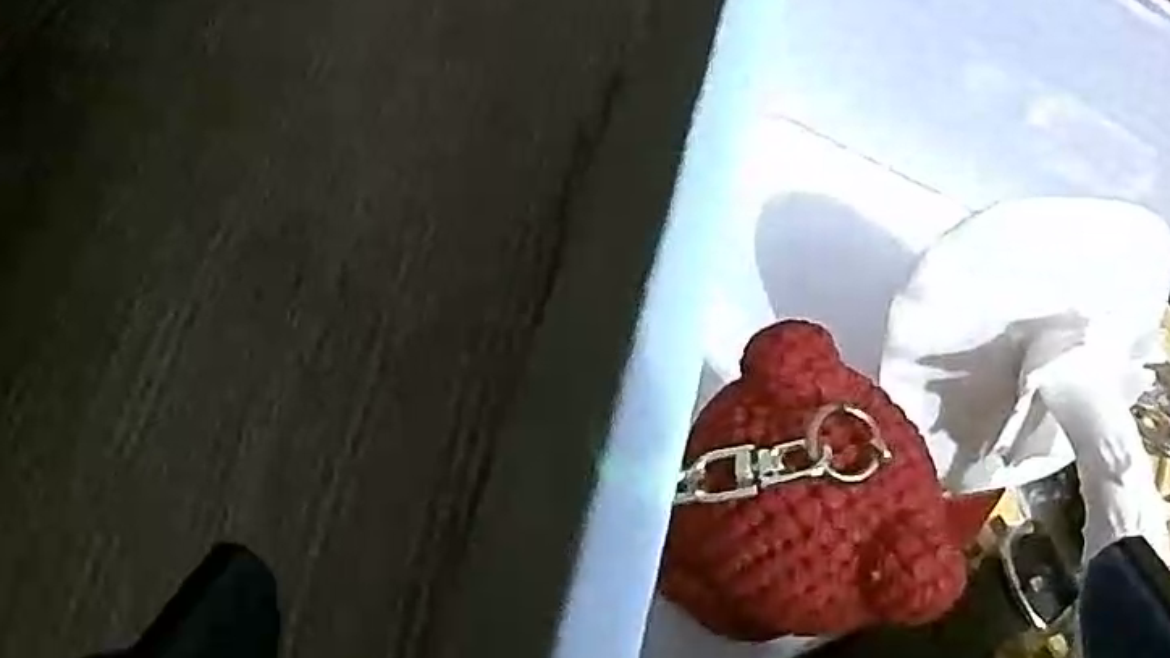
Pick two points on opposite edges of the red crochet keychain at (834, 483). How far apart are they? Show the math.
True size ≈ 3.2 cm
Opposite edges: (796, 636), (862, 373)
Size in the image = √((862 - 796)² + (636 - 373)²) = 271 px
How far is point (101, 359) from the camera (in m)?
0.122
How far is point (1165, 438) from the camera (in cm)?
16.6
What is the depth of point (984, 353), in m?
0.139
